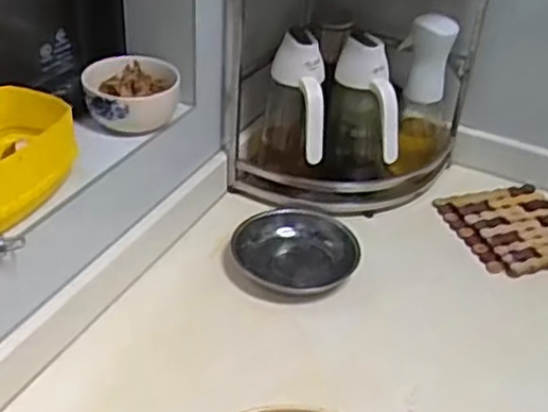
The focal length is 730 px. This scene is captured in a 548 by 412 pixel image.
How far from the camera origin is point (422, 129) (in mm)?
954

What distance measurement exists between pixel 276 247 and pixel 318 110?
17.0 cm

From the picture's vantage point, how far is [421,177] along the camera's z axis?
3.172ft

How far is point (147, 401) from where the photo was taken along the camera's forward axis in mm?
686

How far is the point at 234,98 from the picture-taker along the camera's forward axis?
90.9 cm

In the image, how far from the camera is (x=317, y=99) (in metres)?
0.846

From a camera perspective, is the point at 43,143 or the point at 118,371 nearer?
the point at 43,143

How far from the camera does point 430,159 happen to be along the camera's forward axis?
37.97 inches

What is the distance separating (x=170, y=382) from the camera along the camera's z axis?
70.7 cm

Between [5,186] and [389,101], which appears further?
[389,101]

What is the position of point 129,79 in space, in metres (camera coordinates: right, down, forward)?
(-0.158, -0.139, 0.812)

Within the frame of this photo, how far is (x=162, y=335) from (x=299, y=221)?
21.6cm

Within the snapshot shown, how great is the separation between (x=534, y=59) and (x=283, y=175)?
422 millimetres

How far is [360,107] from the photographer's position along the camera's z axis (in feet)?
3.102

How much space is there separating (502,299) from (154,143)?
16.86 inches

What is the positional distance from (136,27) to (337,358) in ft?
1.410

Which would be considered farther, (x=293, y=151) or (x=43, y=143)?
(x=293, y=151)

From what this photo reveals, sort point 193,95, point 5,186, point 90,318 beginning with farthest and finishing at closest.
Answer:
point 193,95 > point 90,318 > point 5,186

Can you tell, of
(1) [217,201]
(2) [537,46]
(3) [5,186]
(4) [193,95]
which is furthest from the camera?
(2) [537,46]

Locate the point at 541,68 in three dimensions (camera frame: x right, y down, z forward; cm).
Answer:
(38.6, -19.8, 104.5)

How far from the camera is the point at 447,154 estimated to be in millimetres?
995

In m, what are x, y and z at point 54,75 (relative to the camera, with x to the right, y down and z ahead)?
(-0.246, -0.146, 0.834)

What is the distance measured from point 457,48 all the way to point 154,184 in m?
0.430
